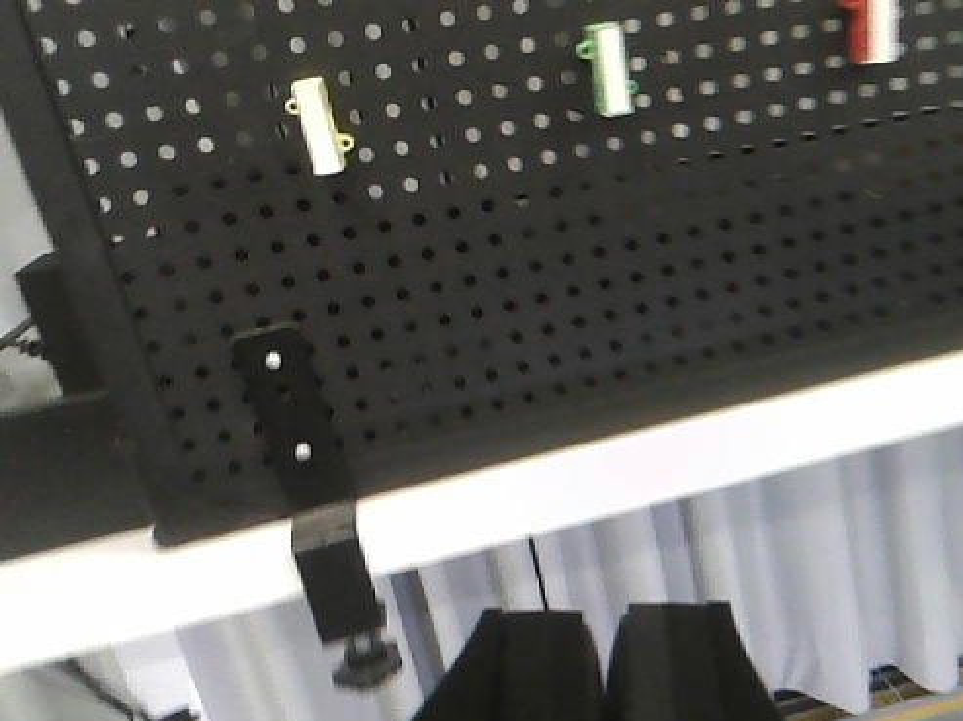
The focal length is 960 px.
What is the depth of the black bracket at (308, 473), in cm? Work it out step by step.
Physical size ≈ 18.3 cm
Opposite edges: (266, 329), (372, 687)
Apparent size = sqrt((372 - 266)^2 + (687 - 329)^2) = 373 px
Depth = focal length * physical size / apparent size = 960 * 18.3 / 373 = 47.1 cm
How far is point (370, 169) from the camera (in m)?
0.431
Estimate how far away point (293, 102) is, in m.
0.416
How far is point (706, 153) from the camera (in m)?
0.461
